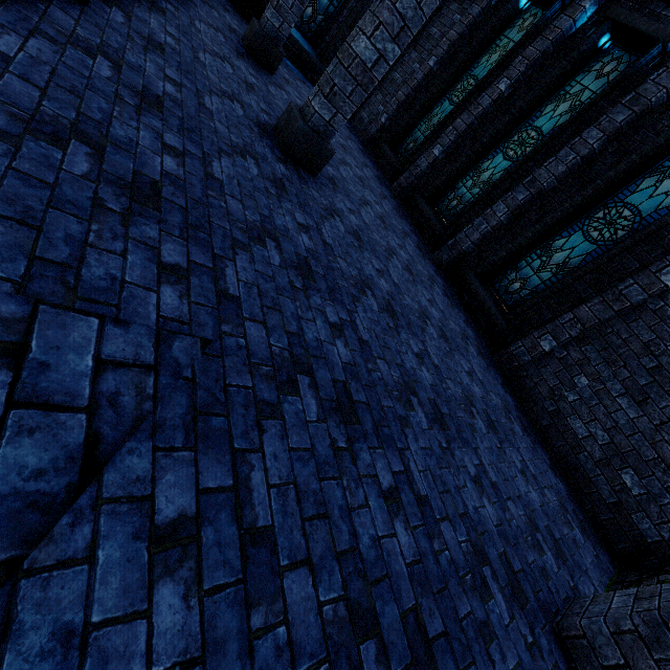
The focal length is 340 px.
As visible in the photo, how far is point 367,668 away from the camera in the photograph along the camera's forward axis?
5.16 ft

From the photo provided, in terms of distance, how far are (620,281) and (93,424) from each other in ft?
25.0

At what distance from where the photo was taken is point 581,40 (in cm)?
732

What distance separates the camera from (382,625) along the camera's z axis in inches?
69.0

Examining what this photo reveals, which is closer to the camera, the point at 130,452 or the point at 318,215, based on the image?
the point at 130,452

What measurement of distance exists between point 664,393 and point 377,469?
210 inches

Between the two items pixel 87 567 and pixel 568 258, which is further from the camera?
pixel 568 258

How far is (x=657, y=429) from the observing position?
4.99m

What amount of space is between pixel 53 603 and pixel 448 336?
17.7 ft

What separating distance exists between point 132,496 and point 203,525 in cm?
32

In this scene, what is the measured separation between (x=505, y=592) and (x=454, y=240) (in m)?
7.09

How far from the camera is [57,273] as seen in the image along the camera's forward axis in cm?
161

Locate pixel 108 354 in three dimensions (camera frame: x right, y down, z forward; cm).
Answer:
(-106, 9, 156)

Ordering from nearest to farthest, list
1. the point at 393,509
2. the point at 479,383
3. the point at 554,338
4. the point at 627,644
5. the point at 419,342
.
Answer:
1. the point at 393,509
2. the point at 627,644
3. the point at 419,342
4. the point at 479,383
5. the point at 554,338

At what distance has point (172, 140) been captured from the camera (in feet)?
9.87

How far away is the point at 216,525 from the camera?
147 centimetres

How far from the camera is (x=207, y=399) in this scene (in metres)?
1.79

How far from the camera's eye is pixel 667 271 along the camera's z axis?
5270 mm

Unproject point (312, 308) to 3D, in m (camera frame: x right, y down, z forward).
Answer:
(-0.21, -0.24, 3.06)

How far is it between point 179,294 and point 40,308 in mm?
689

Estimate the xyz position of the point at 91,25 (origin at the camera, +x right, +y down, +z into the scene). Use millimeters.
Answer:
(-2303, -2927, 3170)

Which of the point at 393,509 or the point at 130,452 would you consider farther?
the point at 393,509

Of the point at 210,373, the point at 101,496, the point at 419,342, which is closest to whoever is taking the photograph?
the point at 101,496
